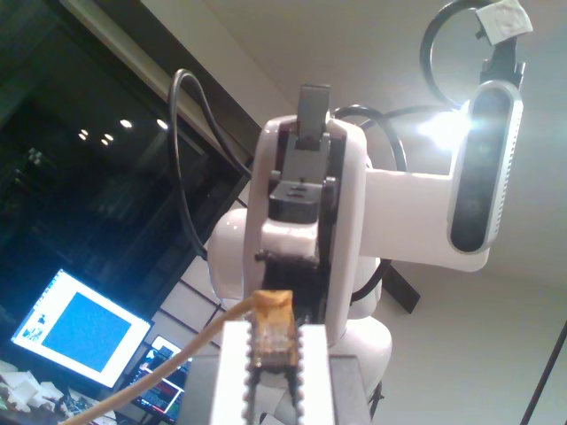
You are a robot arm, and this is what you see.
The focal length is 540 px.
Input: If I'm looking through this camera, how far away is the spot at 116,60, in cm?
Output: approximately 255.1 centimetres
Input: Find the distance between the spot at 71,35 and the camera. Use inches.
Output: approximately 96.5 inches
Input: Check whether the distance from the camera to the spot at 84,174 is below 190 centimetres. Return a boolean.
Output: false
